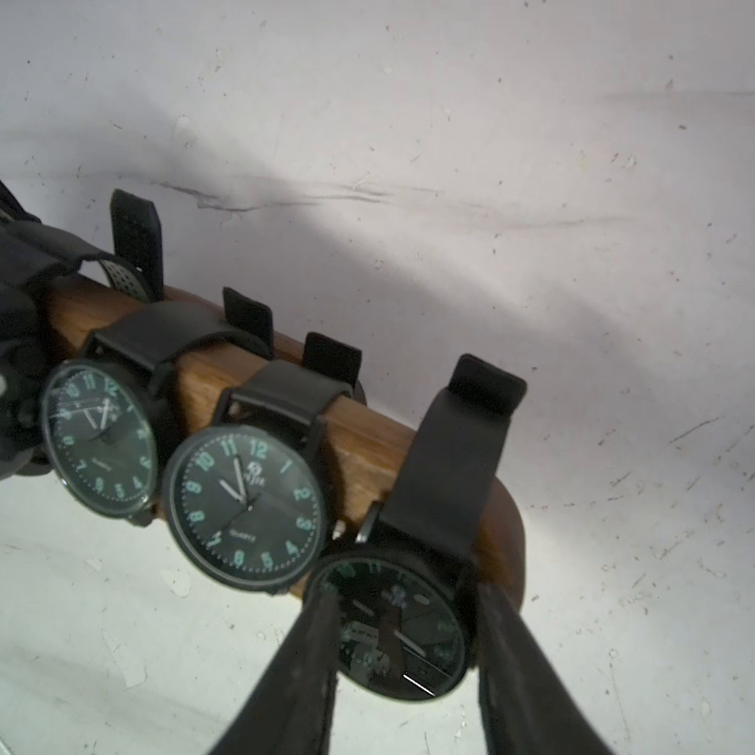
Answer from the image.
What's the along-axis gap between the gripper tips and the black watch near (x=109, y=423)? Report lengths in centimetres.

1.9 centimetres or so.

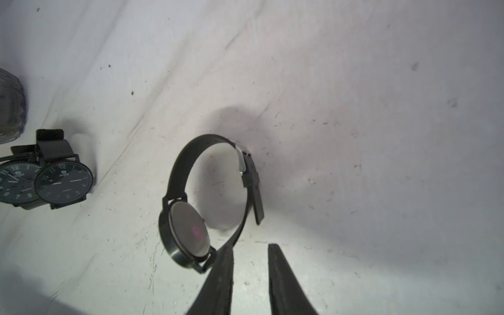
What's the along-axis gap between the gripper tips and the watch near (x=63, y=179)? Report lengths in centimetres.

7.6 centimetres or so.

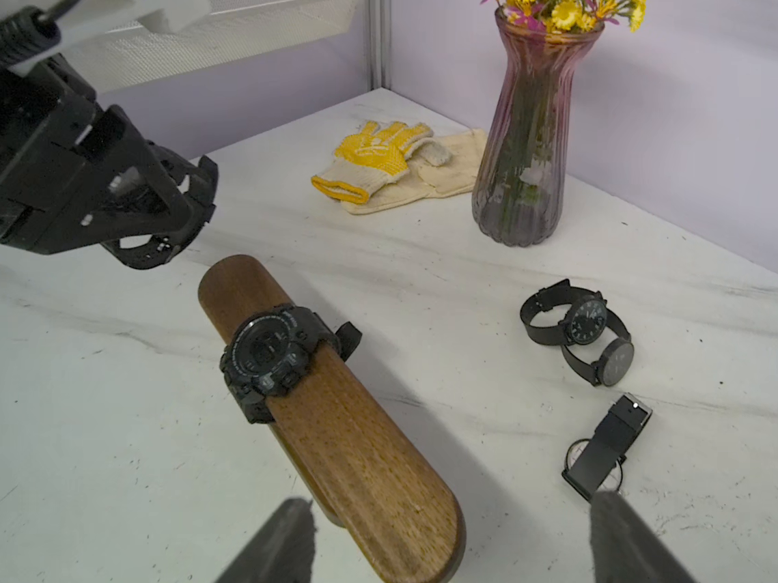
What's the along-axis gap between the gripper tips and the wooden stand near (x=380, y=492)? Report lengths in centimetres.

9.6 centimetres or so.

